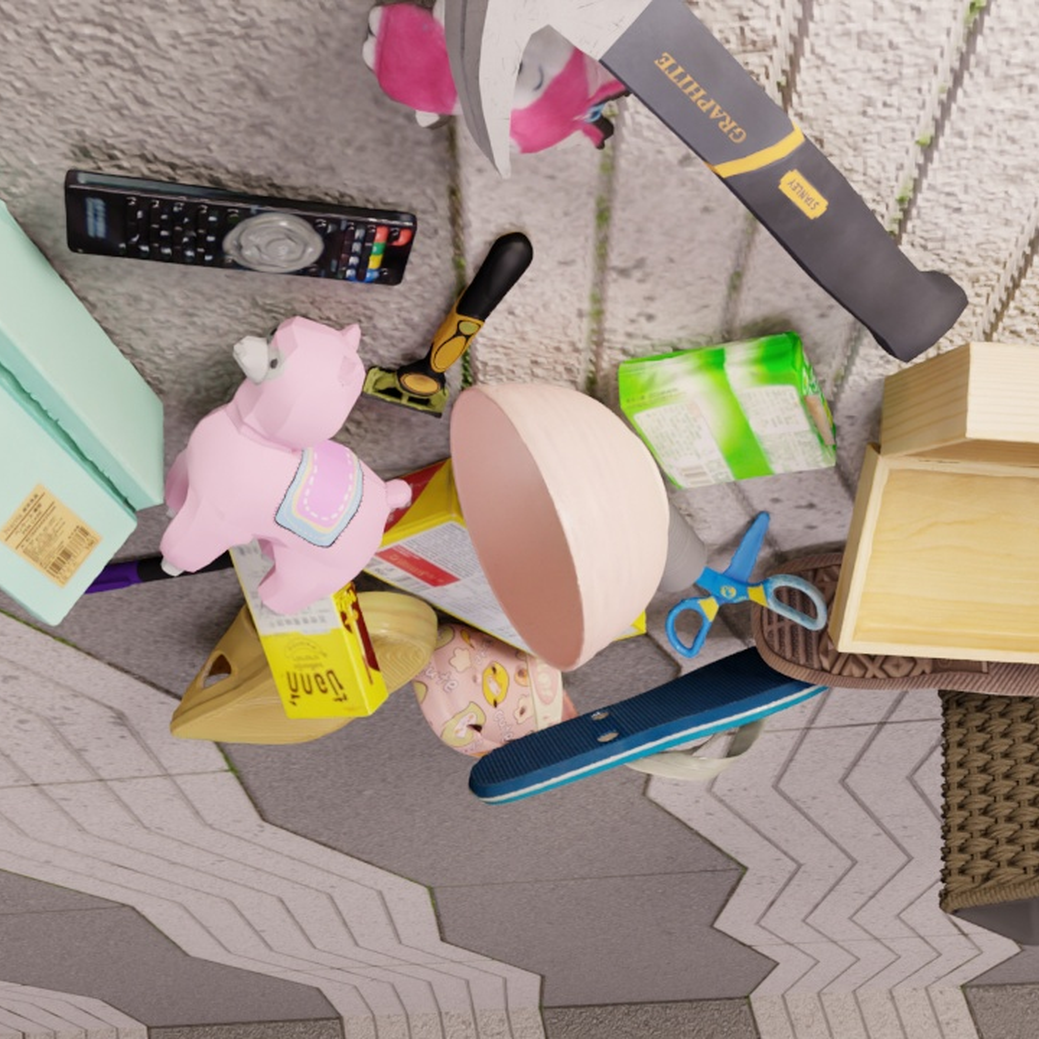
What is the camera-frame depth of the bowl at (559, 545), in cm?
68.4
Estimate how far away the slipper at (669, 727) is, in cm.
92.1
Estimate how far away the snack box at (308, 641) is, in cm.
77.3
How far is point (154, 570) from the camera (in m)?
0.84
